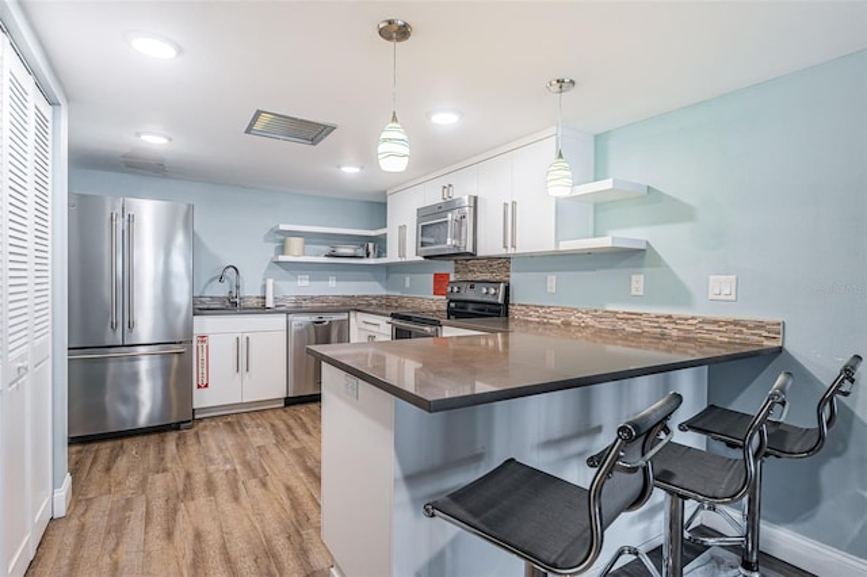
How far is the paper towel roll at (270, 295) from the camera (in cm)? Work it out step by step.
Edges: (269, 278), (269, 308)
Real size ≈ 30.1 cm
Size in the image = 308 - 278 = 30 px
Focal length ≈ 470 px
Depth = focal length × real size / size in the image = 470 × 30.1 / 30 = 471.6 cm
